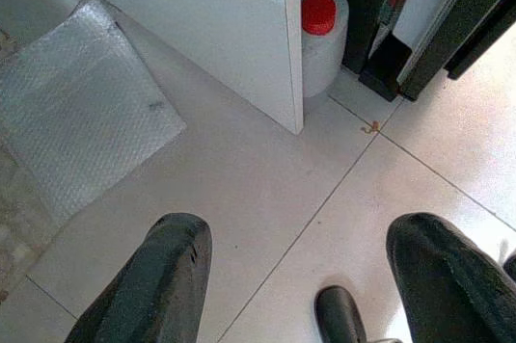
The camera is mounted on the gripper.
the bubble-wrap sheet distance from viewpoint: 684 mm
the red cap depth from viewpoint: 428 mm
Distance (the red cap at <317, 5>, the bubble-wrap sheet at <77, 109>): 471 mm
